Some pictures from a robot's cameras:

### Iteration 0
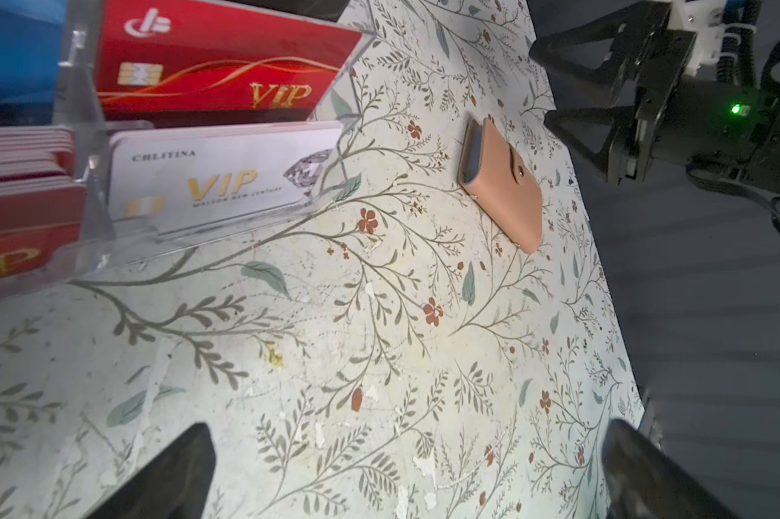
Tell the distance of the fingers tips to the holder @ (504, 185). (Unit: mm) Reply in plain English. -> Approximately 270 millimeters.

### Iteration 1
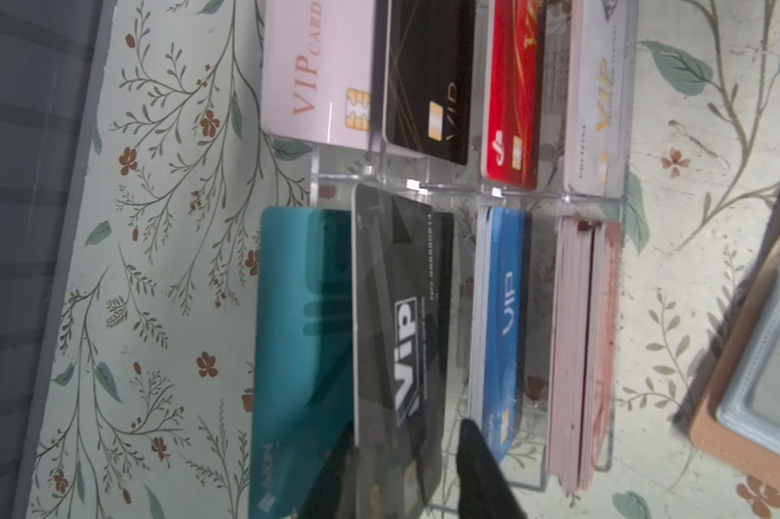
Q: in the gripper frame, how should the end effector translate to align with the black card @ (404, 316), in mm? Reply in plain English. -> Needs 1 millimeter right and 17 millimeters up to point at the black card @ (404, 316).

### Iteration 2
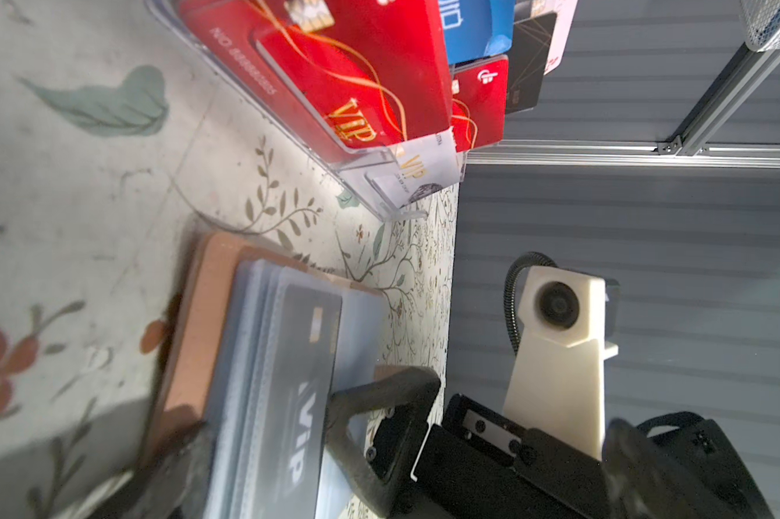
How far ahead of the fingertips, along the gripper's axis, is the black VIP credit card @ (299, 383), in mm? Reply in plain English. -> About 30 millimeters, forward only.

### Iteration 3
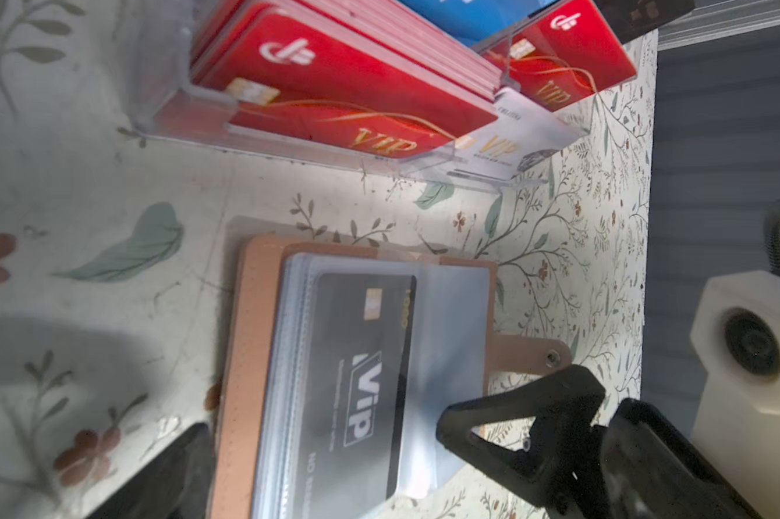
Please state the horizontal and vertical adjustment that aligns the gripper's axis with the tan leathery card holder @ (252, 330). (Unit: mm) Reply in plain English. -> Just 46 millimeters left and 6 millimeters up.
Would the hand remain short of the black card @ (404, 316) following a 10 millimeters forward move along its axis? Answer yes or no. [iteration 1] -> yes
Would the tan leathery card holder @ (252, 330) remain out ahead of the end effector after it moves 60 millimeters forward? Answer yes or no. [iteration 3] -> no
